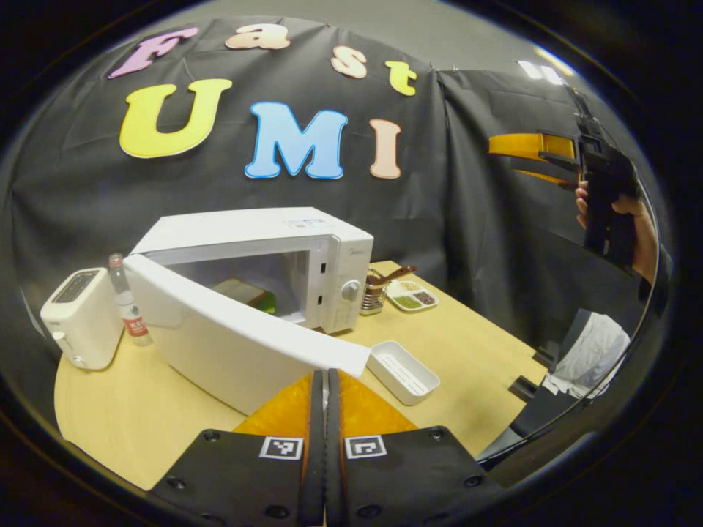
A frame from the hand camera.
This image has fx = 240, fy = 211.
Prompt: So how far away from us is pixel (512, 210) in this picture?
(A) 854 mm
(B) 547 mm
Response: (A) 854 mm

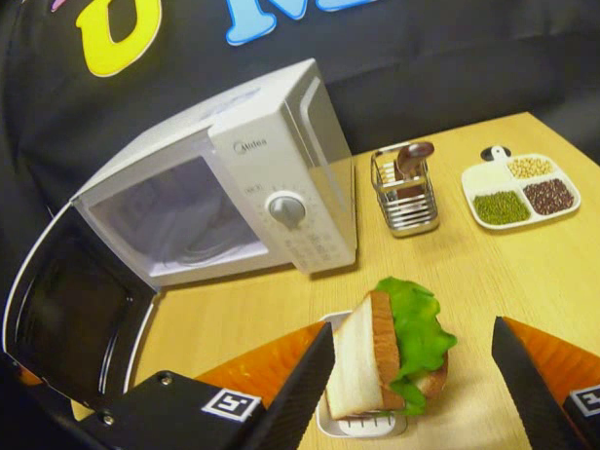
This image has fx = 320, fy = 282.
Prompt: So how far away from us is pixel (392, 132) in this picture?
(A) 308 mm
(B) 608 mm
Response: (B) 608 mm

